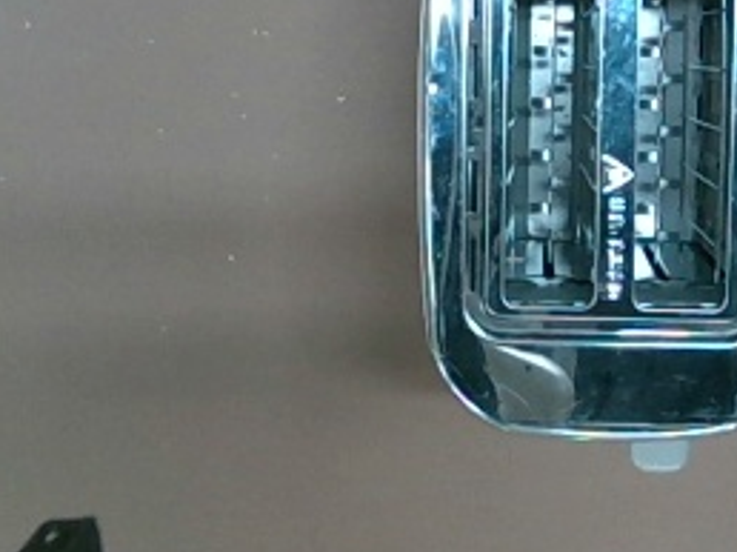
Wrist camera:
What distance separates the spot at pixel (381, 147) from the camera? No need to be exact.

Around 62 cm

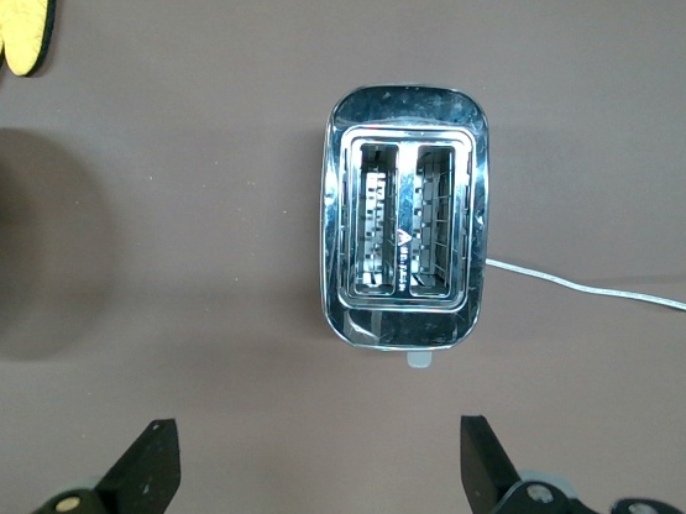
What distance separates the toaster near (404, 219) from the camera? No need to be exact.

Around 44 cm

